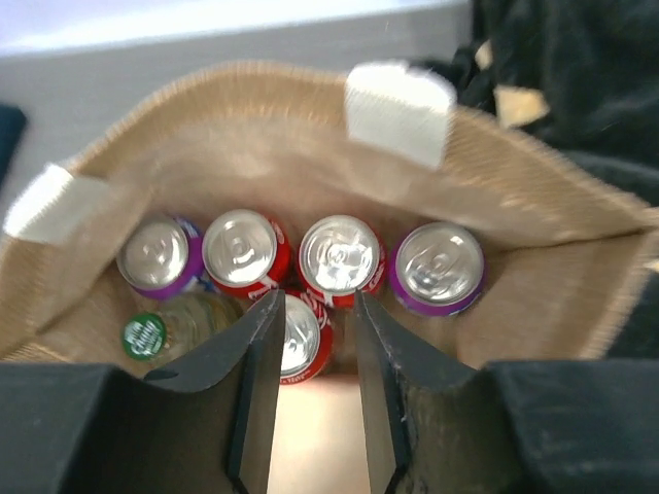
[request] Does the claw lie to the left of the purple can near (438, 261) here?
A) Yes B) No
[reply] A
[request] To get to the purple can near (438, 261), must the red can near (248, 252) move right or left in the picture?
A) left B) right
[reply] B
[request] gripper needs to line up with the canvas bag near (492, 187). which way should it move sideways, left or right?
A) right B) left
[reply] A
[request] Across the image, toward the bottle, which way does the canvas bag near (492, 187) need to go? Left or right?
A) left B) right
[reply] A
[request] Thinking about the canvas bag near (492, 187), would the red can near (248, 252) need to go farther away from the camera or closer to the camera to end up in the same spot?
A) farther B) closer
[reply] B
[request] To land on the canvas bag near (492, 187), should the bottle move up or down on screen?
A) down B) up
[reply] B
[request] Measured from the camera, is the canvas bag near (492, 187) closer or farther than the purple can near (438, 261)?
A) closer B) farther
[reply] A
